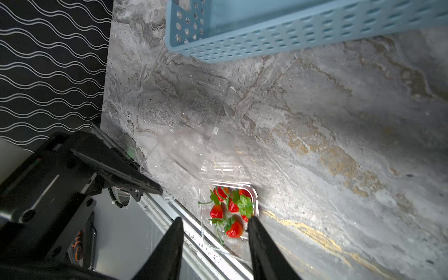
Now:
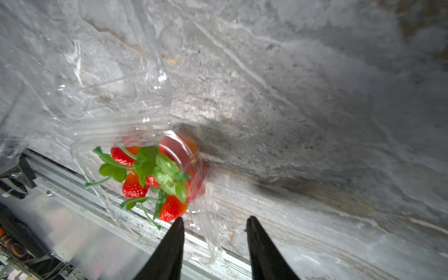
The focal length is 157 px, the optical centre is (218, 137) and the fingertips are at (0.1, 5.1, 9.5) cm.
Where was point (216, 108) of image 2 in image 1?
[267, 181]
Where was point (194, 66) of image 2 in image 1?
[262, 164]
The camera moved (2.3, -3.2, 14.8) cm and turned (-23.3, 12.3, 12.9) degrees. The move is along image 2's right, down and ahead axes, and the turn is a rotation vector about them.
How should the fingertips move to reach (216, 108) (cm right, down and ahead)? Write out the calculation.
Match in image 1: (267, 181)
Lens distortion: small
Corrected for the turn = (267, 181) rotated by (23.3, -12.3, -12.9) degrees = (232, 108)
Parallax in x = 232 - 216 = 16 px
Pixels from centre = 232 - 218 = 14 px
Depth = (focal length * move right - pixels from centre * move ahead) / parallax = (157 * 2.3 - 14 * 14.8) / 16 = (361.1 - 207.2) / 16 = 153.9 / 16 = 9.6 cm
Right of the camera = (x - centre x) * depth / focal length = (216 - 218) * 9.6 / 157 = -0.1 cm
Down from the camera = (y - centre y) * depth / focal length = (108 - 137) * 9.6 / 157 = -1.8 cm
From the fingertips = (right, down, depth) - fingertips = (-0.1, -1.8, 9.6) - (0.1, 5.1, 9.5) = (-0.2, -6.9, 0.1) cm
Is that point where the fingertips would close? no
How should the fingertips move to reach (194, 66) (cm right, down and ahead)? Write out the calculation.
Match in image 1: (262, 164)
Lens distortion: small
Corrected for the turn = (262, 164) rotated by (23.3, -12.3, -12.9) degrees = (225, 93)
Parallax in x = 225 - 194 = 31 px
Pixels from centre = 225 - 218 = 7 px
Depth = (focal length * move right - pixels from centre * move ahead) / parallax = (157 * 2.3 - 7 * 14.8) / 31 = (361.1 - 103.6) / 31 = 257.5 / 31 = 8.3 cm
Right of the camera: about -1.3 cm
Down from the camera: about -3.5 cm
From the fingertips = (right, down, depth) - fingertips = (-1.3, -3.5, 8.3) - (0.1, 5.1, 9.5) = (-1.4, -8.6, -1.2) cm
Is that point where the fingertips would close? no
